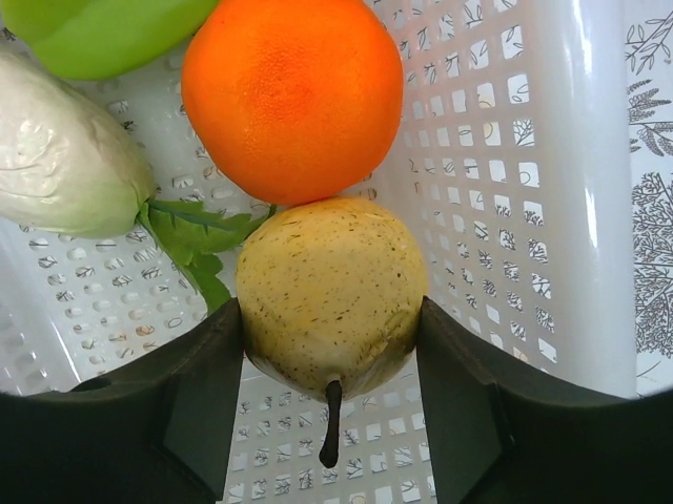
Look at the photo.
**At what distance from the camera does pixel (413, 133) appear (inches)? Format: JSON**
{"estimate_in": 6.3}

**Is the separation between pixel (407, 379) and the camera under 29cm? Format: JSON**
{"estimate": true}

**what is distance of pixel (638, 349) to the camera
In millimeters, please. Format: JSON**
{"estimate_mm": 220}

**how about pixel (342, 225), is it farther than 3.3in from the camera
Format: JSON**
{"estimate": true}

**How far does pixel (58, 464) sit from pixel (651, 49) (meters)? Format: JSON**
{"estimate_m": 0.239}

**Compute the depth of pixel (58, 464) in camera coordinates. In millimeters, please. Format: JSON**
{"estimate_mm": 52}

